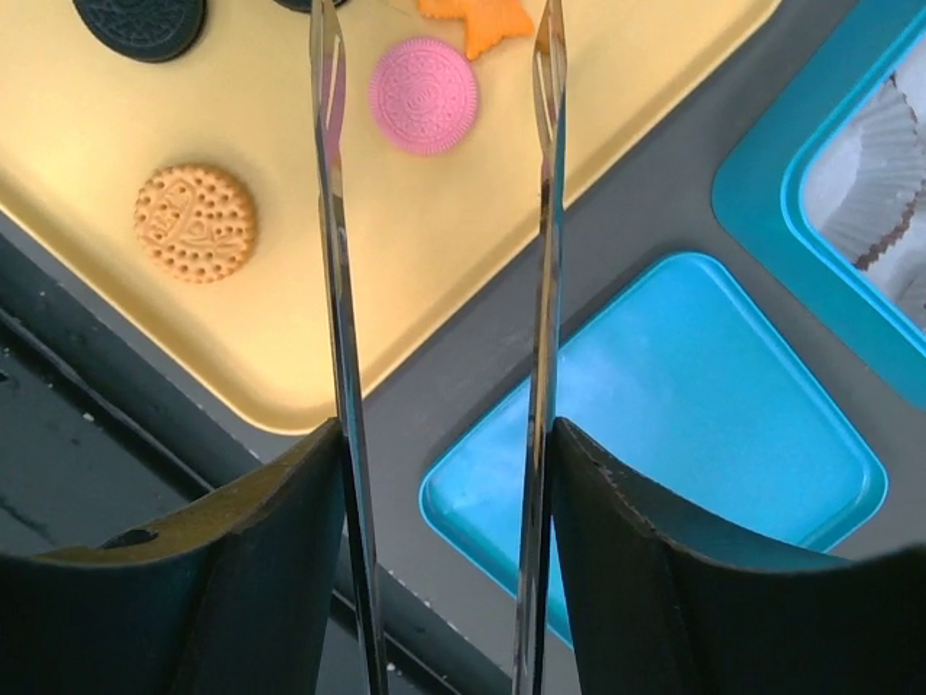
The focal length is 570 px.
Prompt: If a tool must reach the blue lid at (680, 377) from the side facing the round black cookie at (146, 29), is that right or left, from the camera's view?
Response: left

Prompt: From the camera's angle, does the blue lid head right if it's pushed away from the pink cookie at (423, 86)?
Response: yes

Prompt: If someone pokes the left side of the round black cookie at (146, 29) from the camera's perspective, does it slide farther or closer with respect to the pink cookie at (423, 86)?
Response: closer

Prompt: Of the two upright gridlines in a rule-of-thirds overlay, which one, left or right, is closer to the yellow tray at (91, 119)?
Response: left

